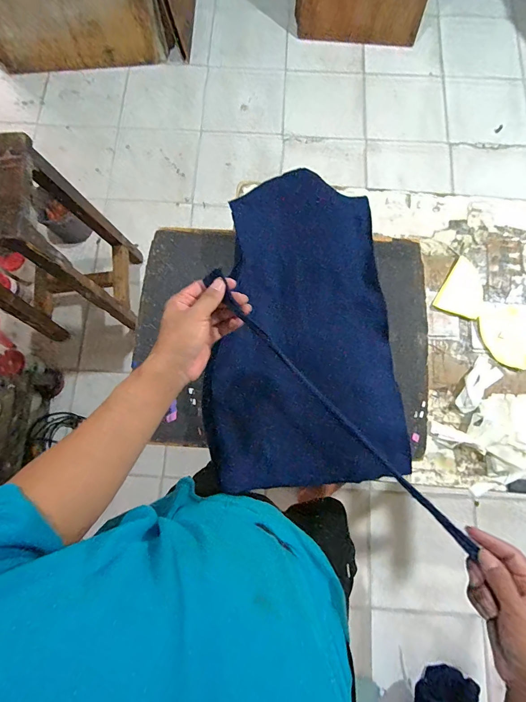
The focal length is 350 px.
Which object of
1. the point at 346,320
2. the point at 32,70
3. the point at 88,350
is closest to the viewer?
the point at 346,320

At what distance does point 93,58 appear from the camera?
1825mm

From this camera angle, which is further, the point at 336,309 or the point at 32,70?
the point at 32,70

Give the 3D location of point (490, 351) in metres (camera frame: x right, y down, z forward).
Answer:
(0.447, 0.000, 0.691)

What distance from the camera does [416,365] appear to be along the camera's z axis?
2.235ft

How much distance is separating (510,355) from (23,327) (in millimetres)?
1720

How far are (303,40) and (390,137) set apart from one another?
70.7cm

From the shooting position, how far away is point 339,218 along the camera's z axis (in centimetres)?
68.8

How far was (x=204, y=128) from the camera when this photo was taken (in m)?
1.76

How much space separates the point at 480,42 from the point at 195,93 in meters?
1.52

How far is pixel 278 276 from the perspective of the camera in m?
0.69

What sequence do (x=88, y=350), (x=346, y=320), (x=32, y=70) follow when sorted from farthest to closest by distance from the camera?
1. (x=32, y=70)
2. (x=88, y=350)
3. (x=346, y=320)

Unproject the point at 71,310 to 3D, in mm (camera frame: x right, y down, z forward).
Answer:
(-810, -169, 1487)

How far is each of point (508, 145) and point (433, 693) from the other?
2.30 m

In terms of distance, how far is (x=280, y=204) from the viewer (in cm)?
69.9

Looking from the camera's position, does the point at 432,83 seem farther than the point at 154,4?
Yes

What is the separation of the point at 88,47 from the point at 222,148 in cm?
87.9

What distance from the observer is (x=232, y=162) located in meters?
1.71

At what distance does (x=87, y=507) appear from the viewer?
14.50 inches

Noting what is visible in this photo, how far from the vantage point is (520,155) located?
1.70m

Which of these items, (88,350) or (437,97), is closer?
(88,350)

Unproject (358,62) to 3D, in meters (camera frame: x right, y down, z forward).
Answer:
(0.502, -1.523, 1.858)

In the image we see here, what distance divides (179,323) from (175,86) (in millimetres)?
1992
